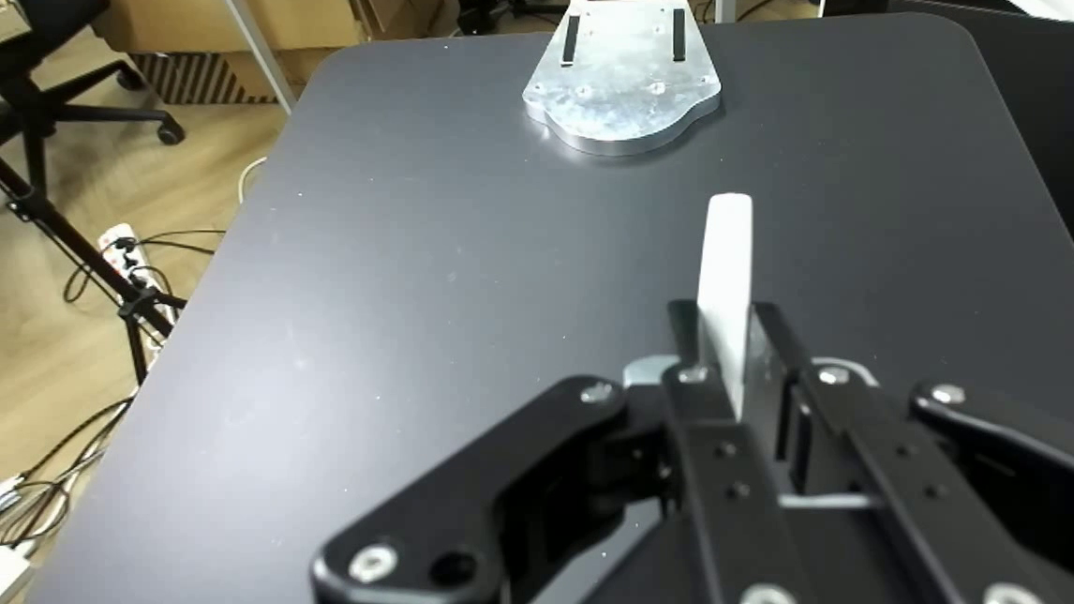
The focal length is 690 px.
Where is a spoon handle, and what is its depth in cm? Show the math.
Position in the image: (727, 271)
Opposite edges: (696, 302), (749, 306)
Size in pixels = sqrt((749 - 696)^2 + (306 - 302)^2) = 53 px
Real size: about 1.3 cm
Depth = focal length * real size / size in pixels = 690 * 1.3 / 53 = 16.9 cm
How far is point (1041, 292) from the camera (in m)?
0.50
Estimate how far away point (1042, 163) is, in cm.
99.2
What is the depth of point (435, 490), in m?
0.10
